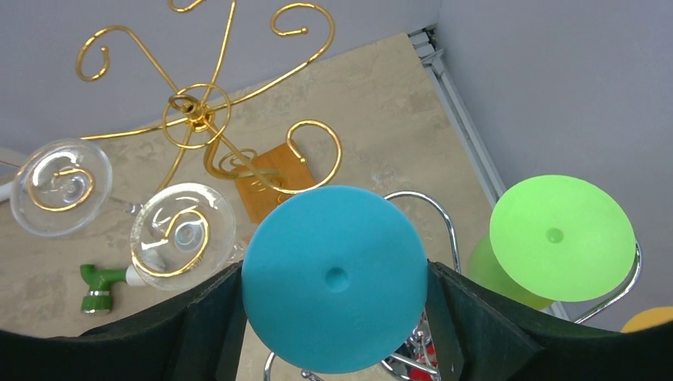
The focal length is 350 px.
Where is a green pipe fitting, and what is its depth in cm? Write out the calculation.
Location: (99, 278)
Opposite edges: (103, 269), (103, 313)
Apparent size = 313 − 269 = 44 px
True size ≈ 6.9 cm
Depth = focal length × true size ÷ apparent size = 350 × 6.9 ÷ 44 = 54.9 cm
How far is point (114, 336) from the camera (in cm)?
6.6
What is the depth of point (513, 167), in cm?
54.8
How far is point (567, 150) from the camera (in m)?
0.420
